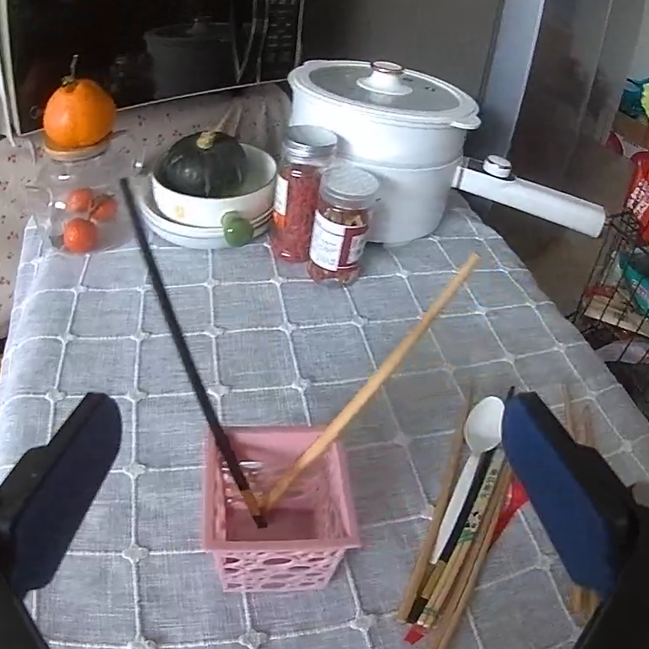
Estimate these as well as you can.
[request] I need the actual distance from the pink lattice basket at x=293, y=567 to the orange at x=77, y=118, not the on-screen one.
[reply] 43.3 cm
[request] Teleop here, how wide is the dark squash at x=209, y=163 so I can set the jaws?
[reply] 9.8 cm
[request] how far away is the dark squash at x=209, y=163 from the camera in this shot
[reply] 50.1 cm
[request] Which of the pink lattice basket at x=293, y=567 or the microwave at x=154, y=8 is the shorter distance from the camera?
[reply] the pink lattice basket
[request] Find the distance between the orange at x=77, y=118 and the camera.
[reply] 41.5 cm
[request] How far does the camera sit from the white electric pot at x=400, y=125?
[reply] 46.2 cm
